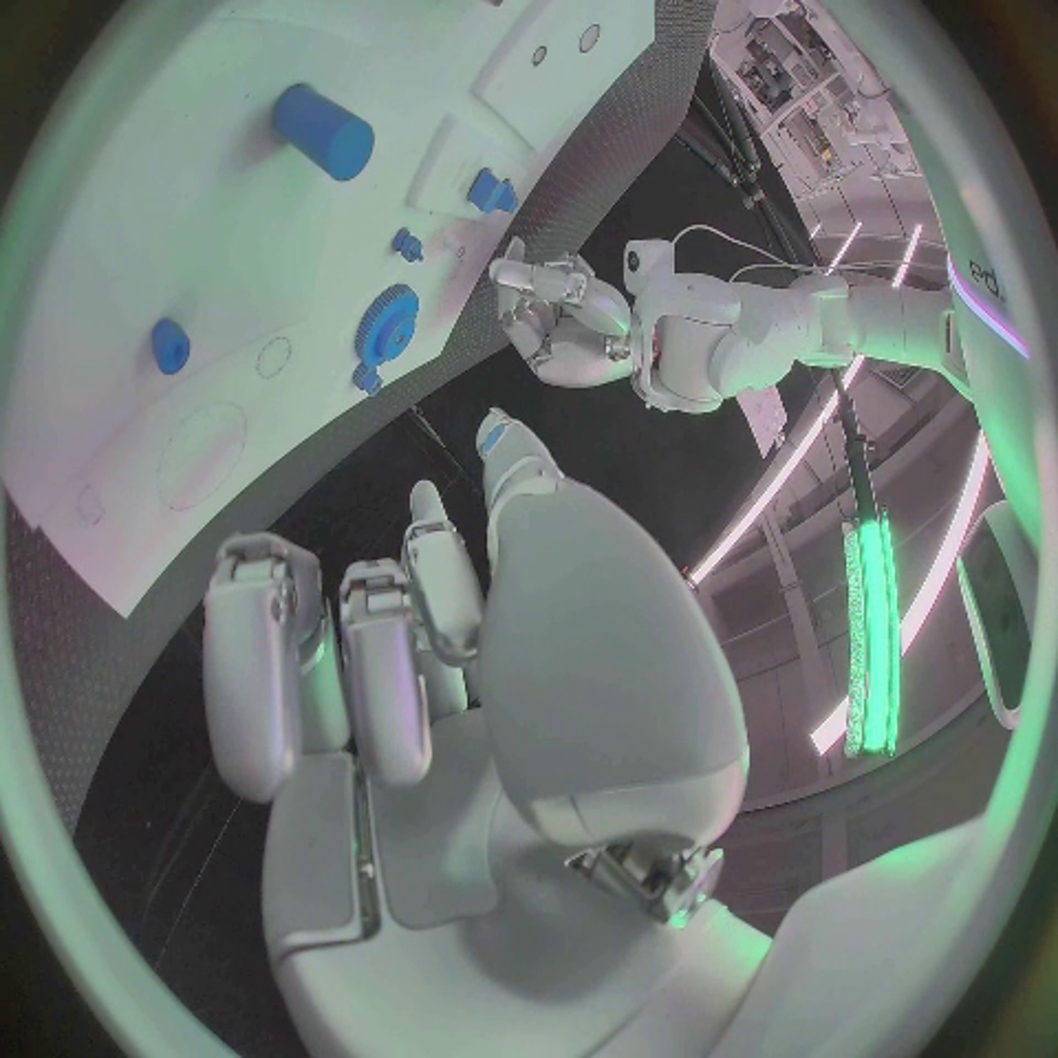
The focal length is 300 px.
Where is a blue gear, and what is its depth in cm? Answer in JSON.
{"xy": [386, 329], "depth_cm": 19.4}
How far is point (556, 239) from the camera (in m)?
0.409
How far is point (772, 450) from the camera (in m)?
0.939
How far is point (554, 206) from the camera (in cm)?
29.9
